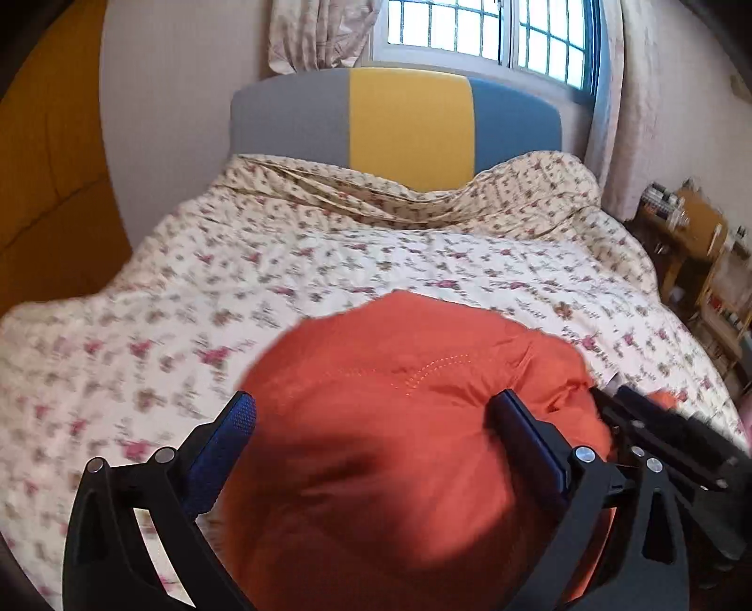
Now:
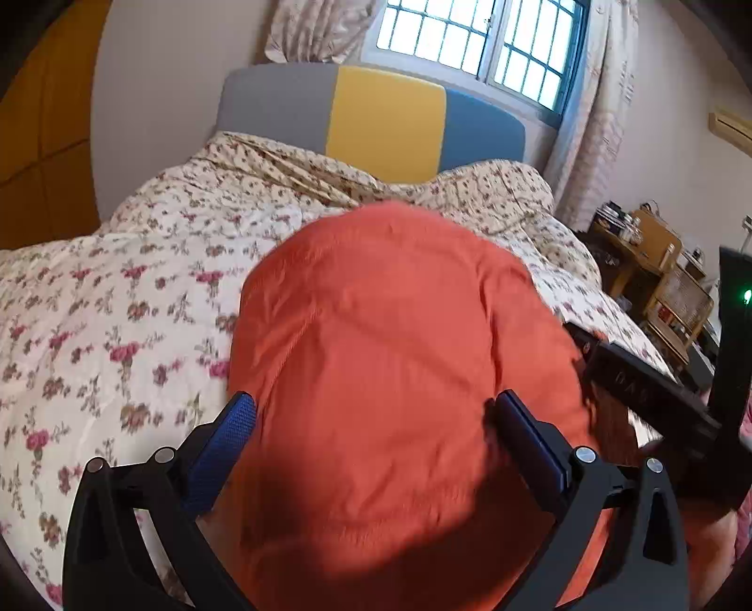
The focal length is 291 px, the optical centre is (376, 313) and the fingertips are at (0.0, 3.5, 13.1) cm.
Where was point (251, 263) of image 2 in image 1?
[261, 336]
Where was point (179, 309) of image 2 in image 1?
[185, 400]
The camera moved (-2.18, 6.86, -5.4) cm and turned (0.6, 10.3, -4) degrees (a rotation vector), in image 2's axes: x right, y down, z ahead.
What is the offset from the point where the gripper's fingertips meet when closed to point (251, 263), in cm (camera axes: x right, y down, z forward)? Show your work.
In image 1: (261, 336)
Lens distortion: small
With the camera's turn undone = (261, 336) rotated by (-0.6, -10.3, 4) degrees = (193, 331)
Disparity in y = 331 − 263 = 68 px
Pixels from centre = 331 − 313 = 18 px
Depth = (focal length × move down − pixels from centre × move ahead) ÷ disparity = (291 × 6.86 − 18 × (-5.4)) ÷ 68 = (1996.26 − (-97.2)) ÷ 68 = 2093.46 ÷ 68 = 30.8 cm
Right of the camera ≈ -14.4 cm
Down from the camera ≈ -5.7 cm
Offset = (right, down, depth) − fingertips = (-14.4, -5.7, 30.8) − (0.0, 3.5, 13.1) = (-14.4, -9.2, 17.7) cm
Is that point where the fingertips would close? no
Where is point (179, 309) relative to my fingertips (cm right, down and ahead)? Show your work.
In image 1: (185, 400)
Lens distortion: too large to triangulate
Depth ≈ 22.7 cm
Right of the camera ≈ -18.5 cm
Down from the camera ≈ -0.5 cm
Offset = (right, down, depth) − fingertips = (-18.5, -0.5, 22.7) − (0.0, 3.5, 13.1) = (-18.5, -4.0, 9.6) cm
Is that point where the fingertips would close? no
